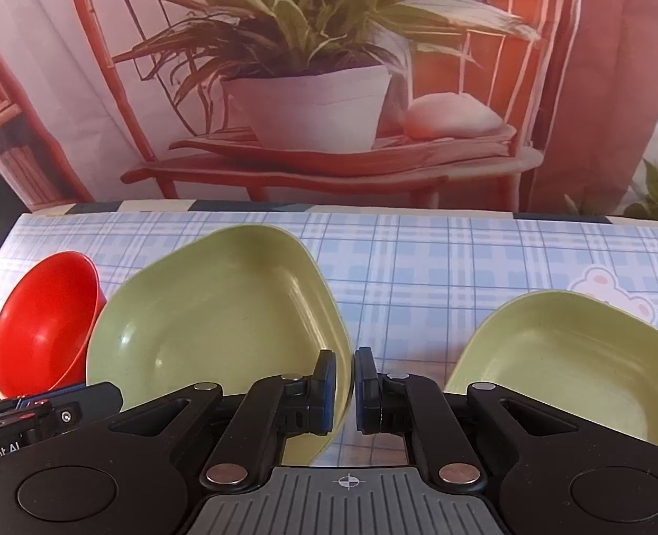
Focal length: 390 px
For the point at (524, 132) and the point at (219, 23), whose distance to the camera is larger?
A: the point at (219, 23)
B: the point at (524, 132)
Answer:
B
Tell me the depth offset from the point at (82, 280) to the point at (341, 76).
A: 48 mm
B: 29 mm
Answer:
A
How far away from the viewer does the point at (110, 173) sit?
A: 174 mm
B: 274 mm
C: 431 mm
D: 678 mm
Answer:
C
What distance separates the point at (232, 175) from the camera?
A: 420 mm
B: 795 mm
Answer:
A
